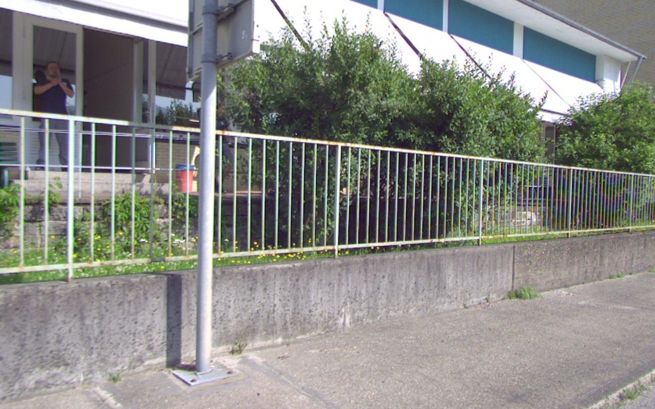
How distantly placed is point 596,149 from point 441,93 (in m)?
7.92

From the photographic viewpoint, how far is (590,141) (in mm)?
13844

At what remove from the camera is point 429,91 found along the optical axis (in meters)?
8.00

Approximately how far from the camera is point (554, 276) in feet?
26.2

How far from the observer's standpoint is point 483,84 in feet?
27.7

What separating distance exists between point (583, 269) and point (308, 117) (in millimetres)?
4964

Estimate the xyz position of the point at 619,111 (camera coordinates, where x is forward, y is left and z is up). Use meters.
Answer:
(14.77, -7.83, 2.40)

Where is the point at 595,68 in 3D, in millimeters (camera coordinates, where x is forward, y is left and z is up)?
(23053, -11250, 5504)

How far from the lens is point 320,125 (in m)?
7.06

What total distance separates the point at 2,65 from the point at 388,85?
53.2 feet

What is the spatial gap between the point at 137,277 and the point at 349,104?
3223 millimetres

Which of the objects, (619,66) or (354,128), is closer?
(354,128)

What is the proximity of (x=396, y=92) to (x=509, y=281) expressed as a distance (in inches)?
124

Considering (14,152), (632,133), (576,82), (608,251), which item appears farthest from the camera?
(576,82)

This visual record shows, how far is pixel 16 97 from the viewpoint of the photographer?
8.85 meters

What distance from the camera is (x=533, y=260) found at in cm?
758

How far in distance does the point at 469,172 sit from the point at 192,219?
11.8ft

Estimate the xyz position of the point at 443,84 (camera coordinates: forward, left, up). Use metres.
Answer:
(7.87, -1.67, 1.67)

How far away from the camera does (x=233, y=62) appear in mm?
3966

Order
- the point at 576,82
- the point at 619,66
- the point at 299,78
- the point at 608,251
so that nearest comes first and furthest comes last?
the point at 299,78, the point at 608,251, the point at 576,82, the point at 619,66

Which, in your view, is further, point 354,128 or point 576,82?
point 576,82

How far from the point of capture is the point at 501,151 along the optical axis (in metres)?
8.09

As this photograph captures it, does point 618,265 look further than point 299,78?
Yes
